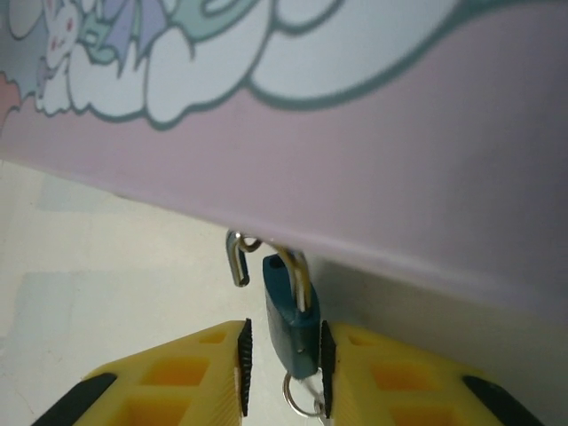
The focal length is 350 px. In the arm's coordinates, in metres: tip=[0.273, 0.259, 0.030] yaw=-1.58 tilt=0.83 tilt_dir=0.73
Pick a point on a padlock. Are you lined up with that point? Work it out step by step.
Padlock: at (288, 311)
Where the gripper would land if it went straight down: (287, 338)
Offset right in the image ≈ 0.005 m
Offset up in the image ≈ 0.008 m
Image right, in the arm's axes = (cos(yaw), sin(yaw)) = (cos(-1.58), sin(-1.58)) = (-0.009, -1.000)
Image up, in the arm's axes = (-sin(yaw), cos(yaw)) = (1.000, -0.009)
Move = offset right * image right + offset up * image up = 0.005 * (-0.009, -1.000) + 0.008 * (1.000, -0.009) = (0.008, -0.005) m
New position = tip + move = (0.273, 0.259) + (0.008, -0.005) = (0.281, 0.254) m
Distance to move = sqrt(0.008^2 + (-0.005)^2) = 0.009 m
Lined up (within 0.02 m)? 0.009 < 0.02, so yes
